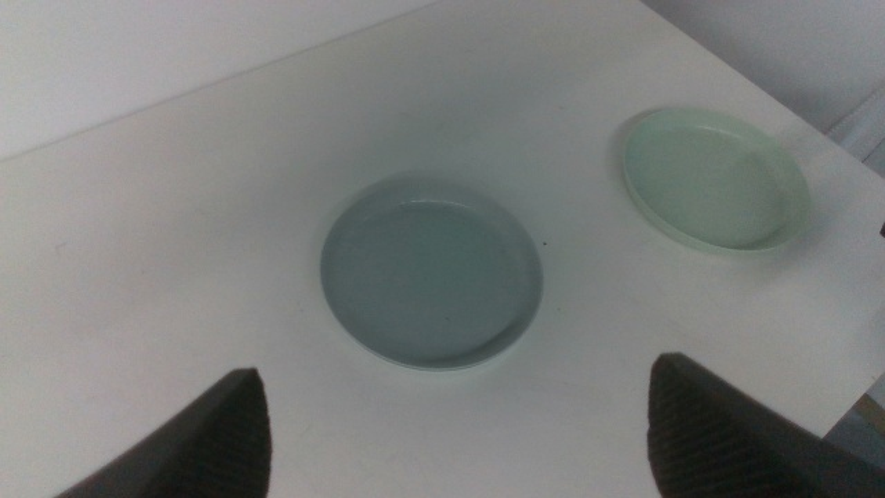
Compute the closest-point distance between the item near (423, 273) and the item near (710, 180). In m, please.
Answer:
Approx. 0.121 meters
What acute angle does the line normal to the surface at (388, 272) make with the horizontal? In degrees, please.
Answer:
Approx. 89 degrees
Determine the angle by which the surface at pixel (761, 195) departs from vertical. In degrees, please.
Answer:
Approx. 90 degrees
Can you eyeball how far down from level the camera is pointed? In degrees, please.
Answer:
Approx. 53 degrees
